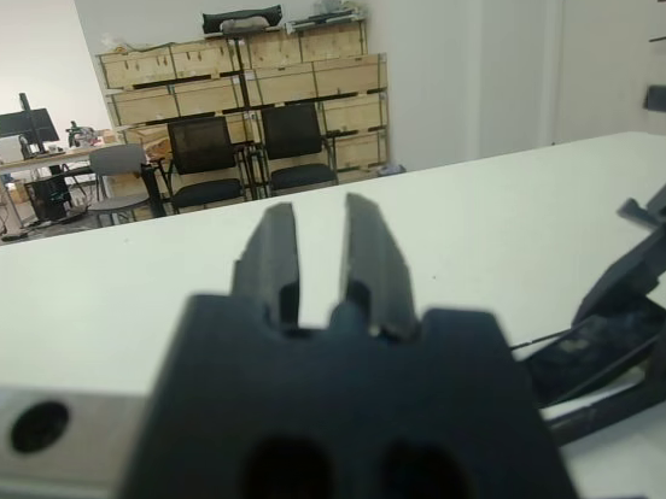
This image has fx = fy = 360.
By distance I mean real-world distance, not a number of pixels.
The point at (65, 69) and the point at (39, 318) sit about 4563 millimeters from each other.
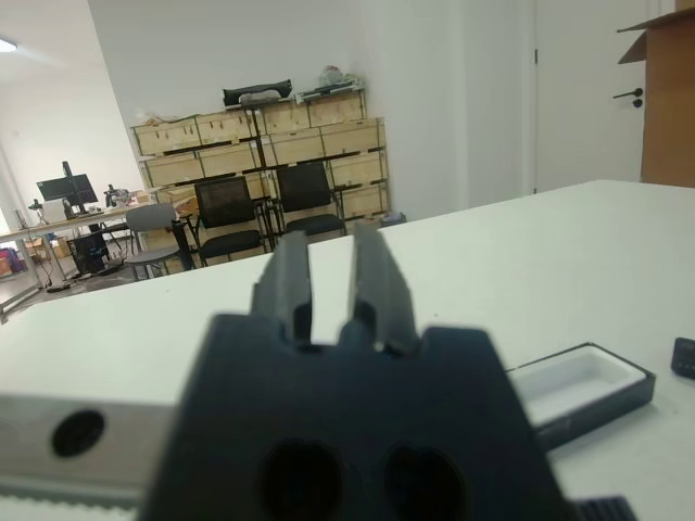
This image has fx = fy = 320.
The point at (367, 165) and the point at (193, 25) sit about 1766 millimeters from each other.
